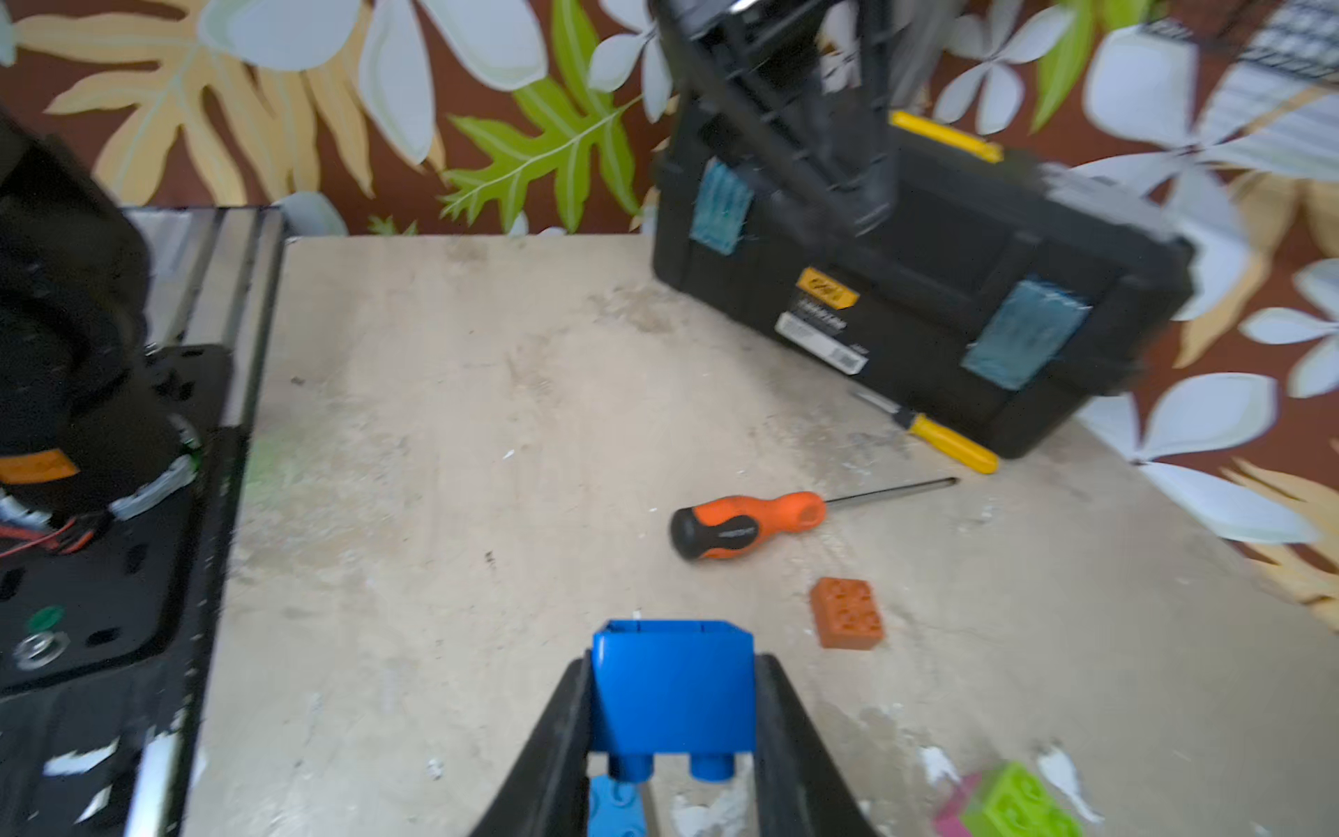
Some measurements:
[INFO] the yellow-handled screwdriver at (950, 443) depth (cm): 39.9
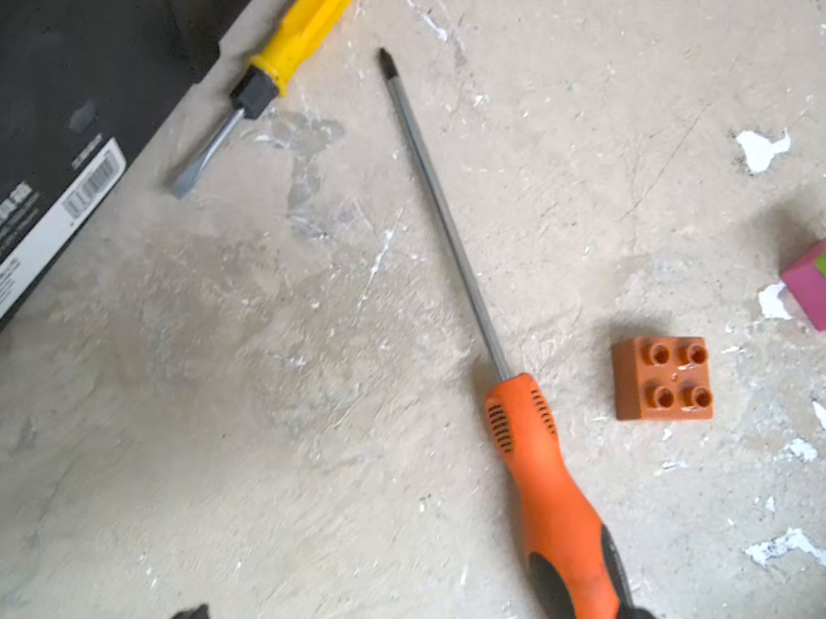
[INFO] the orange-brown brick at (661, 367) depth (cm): 21.8
